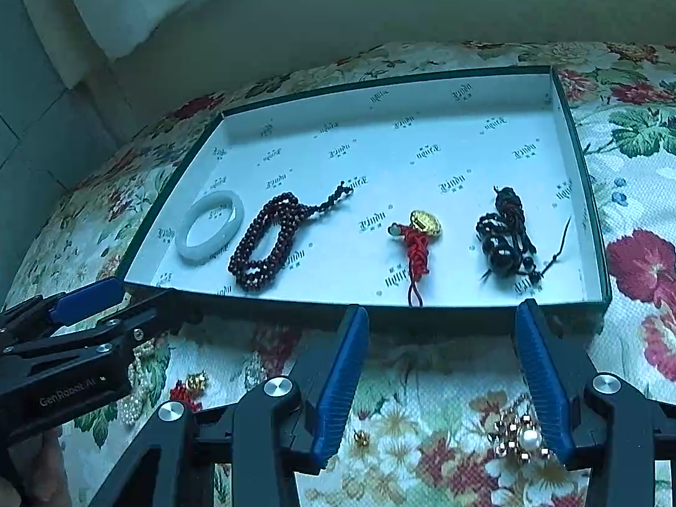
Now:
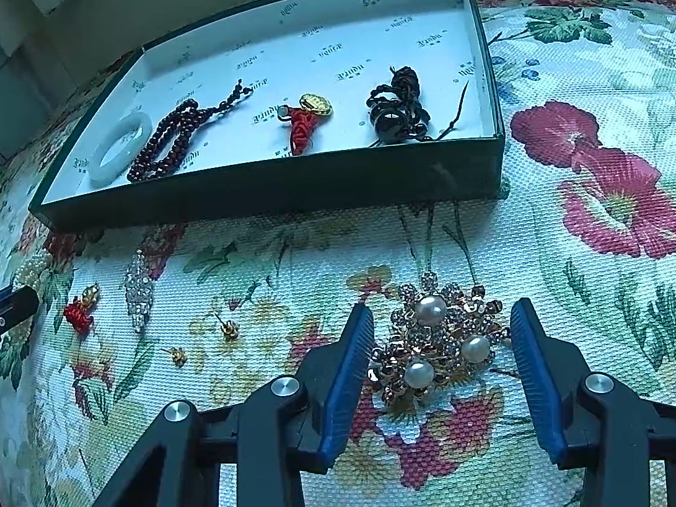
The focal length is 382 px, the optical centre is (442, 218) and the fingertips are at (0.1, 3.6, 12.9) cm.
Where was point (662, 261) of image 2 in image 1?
out of view
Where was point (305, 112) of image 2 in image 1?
[418, 233]
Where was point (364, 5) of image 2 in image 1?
[455, 100]
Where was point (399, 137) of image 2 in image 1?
[511, 274]
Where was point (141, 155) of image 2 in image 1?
[241, 247]
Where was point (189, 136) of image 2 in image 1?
[293, 235]
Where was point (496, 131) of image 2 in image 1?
[604, 292]
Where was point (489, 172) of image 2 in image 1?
[593, 319]
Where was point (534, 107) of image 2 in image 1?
[623, 237]
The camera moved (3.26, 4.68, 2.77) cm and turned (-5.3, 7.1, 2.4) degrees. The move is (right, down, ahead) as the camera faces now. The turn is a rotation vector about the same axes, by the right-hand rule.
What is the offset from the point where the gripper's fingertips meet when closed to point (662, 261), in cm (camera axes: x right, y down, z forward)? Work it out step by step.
Same point in image 1: out of view, so can't triangulate
Depth by eye ≈ 13.7 cm
Right of the camera ≈ 9.0 cm
Down from the camera ≈ 1.7 cm
Offset = (right, down, depth) - fingertips = (9.0, 1.7, 13.7) - (0.1, 3.6, 12.9) = (8.9, -1.9, 0.8) cm
Would closing now pinch that exact spot? no
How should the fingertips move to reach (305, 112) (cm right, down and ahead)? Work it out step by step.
Same point in image 1: (418, 233)
Lens distortion: too large to triangulate
Depth by eye ≈ 19.0 cm
Right of the camera ≈ -7.4 cm
Down from the camera ≈ -5.7 cm
Offset = (right, down, depth) - fingertips = (-7.4, -5.7, 19.0) - (0.1, 3.6, 12.9) = (-7.5, -9.3, 6.1) cm
Would closing now pinch that exact spot? no
